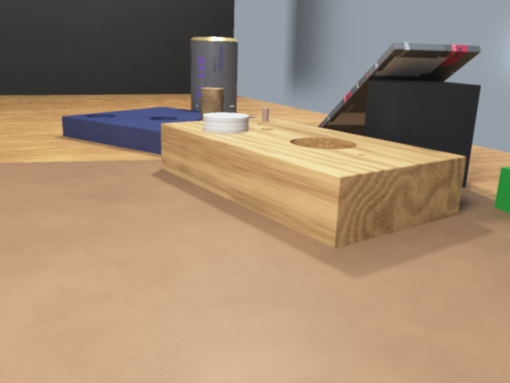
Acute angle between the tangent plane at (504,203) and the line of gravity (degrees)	0
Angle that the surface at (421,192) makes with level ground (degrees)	90
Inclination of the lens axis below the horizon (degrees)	16
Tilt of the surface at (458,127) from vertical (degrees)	0
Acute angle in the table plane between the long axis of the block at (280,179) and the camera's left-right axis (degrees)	55
